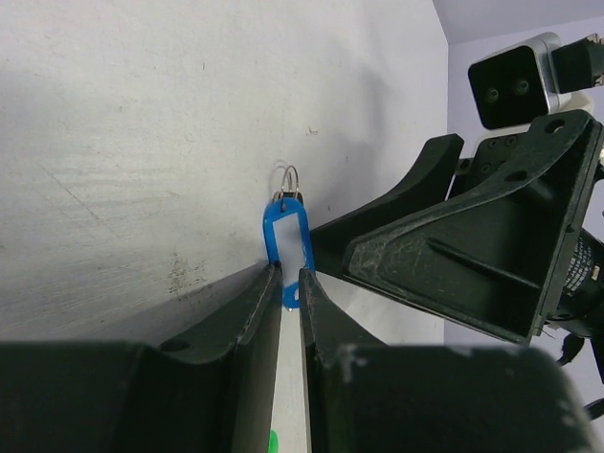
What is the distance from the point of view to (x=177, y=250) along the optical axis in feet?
0.36

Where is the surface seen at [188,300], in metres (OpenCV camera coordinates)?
(-0.035, 0.023, 0.115)

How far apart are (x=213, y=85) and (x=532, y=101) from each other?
0.17m

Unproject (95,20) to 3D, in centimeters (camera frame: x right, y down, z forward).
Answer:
(-4.8, -4.8, 8.6)

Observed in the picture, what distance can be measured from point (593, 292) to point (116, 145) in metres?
0.23

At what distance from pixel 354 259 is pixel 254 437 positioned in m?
0.07

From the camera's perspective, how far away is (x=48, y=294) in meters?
0.08

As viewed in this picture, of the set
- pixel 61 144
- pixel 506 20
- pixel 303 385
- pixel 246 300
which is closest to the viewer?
pixel 61 144

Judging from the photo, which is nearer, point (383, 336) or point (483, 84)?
point (483, 84)

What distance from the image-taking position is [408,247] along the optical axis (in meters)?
0.14

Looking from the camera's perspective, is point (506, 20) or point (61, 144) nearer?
point (61, 144)

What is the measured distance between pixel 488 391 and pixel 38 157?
0.09 m

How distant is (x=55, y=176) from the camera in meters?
0.08

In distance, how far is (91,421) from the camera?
29mm

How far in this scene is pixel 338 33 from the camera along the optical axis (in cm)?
21.2

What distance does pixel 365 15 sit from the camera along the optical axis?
9.86 inches

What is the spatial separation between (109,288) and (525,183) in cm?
15.0

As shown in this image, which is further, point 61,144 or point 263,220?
point 263,220

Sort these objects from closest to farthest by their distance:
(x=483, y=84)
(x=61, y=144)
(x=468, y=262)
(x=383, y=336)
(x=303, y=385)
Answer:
1. (x=61, y=144)
2. (x=468, y=262)
3. (x=303, y=385)
4. (x=483, y=84)
5. (x=383, y=336)

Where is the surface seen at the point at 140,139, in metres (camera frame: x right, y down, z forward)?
(-0.042, -0.023, 0.098)

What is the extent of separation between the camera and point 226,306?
3.93 inches

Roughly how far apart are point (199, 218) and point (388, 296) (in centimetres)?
7.4

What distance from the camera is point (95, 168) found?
3.43 inches
